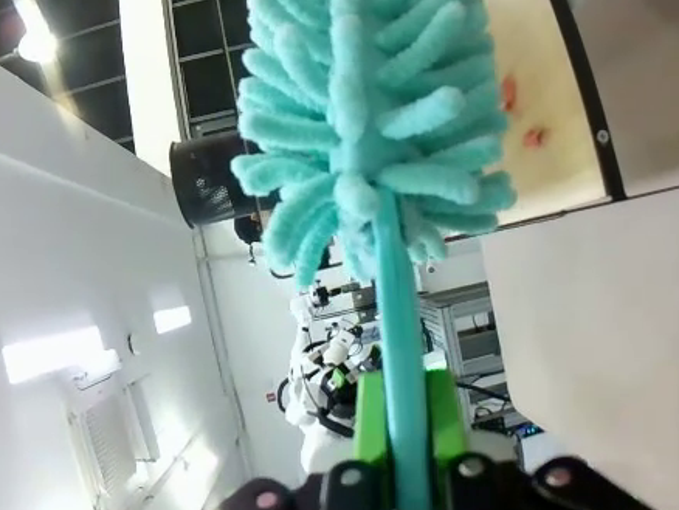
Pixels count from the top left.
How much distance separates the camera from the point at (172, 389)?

4.59m

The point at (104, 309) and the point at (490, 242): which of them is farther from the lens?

the point at (104, 309)

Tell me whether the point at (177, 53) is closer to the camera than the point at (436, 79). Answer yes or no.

no

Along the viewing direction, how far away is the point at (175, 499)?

3.98m

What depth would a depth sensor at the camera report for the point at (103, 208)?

3.77m

